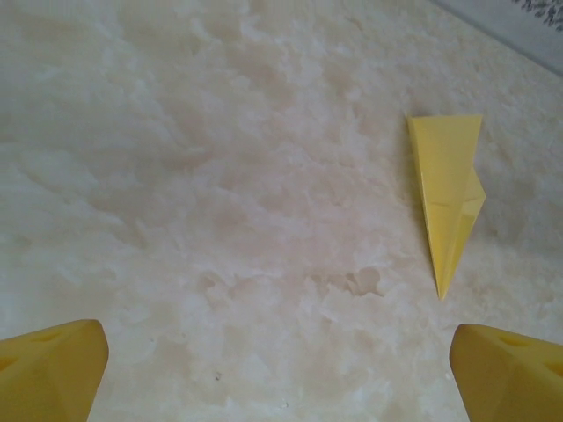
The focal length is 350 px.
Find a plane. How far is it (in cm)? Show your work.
Pixel: (449, 189)
Edges: (443, 116), (452, 278)
Size in the image = √((452 - 443)² + (278 - 116)²) = 162 px
Real size ≈ 17.5 cm
Depth = focal length × real size / size in the image = 350 × 17.5 / 162 = 37.8 cm
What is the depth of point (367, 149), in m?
0.369
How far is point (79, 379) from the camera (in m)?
0.084
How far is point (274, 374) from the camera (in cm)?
26.3
